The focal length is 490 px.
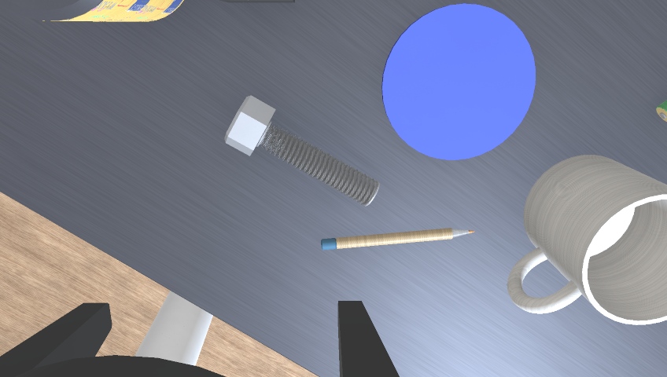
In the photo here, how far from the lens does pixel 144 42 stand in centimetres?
31.6

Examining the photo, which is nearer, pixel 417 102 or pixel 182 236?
pixel 417 102

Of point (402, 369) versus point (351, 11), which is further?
point (402, 369)

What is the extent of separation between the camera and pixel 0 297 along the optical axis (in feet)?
3.976

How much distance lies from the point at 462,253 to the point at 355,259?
81mm

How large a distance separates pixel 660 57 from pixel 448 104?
0.145 meters

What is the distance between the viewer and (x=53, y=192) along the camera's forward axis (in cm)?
34.6

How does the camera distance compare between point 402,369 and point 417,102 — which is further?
point 402,369

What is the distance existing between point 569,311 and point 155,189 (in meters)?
0.332

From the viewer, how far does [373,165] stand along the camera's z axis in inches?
13.66

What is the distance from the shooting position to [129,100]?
0.327 metres

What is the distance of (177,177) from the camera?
0.345 metres

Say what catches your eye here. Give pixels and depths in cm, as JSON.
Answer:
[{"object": "mug", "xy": [617, 256], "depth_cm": 35.7}, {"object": "bolt", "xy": [296, 151], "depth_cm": 32.1}, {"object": "pen", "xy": [392, 238], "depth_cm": 35.7}, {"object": "coaster", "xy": [458, 82], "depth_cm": 32.6}]

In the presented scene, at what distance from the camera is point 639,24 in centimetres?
32.2

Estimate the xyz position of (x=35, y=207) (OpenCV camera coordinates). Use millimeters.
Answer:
(-212, 14, 349)

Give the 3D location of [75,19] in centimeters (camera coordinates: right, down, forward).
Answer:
(-10.7, -7.0, 20.4)

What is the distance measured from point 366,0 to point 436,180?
0.132 meters

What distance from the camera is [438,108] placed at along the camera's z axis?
332mm
